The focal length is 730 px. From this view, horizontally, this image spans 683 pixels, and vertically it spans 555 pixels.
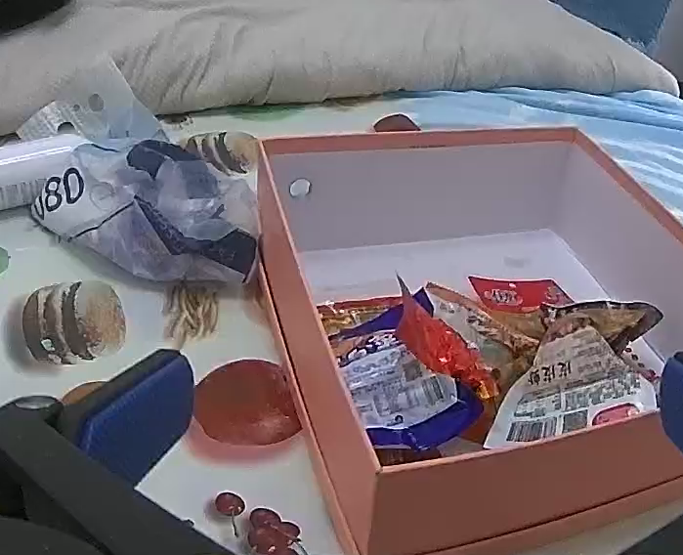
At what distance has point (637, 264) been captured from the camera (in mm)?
587

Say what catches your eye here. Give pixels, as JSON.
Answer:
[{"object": "crumpled clear bag", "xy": [156, 210]}]

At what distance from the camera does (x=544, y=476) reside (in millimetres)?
371

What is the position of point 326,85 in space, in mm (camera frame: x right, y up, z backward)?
(-20, 233, -873)

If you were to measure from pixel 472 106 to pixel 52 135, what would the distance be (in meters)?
0.521

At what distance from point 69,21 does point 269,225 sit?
0.451 m

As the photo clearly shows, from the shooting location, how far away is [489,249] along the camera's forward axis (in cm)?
68.6

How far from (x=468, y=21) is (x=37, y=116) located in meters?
0.615

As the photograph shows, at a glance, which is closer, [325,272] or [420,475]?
[420,475]

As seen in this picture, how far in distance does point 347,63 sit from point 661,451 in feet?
2.078

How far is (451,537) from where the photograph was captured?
0.386 meters

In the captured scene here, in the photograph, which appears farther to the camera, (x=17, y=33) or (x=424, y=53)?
(x=424, y=53)

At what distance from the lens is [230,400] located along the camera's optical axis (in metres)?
0.523

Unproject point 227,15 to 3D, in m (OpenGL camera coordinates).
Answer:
(-0.154, 0.335, -0.899)

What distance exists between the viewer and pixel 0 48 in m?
0.749

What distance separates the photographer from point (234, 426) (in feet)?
1.647

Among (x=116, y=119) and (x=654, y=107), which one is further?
(x=654, y=107)

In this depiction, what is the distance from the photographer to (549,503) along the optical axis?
39.4 cm
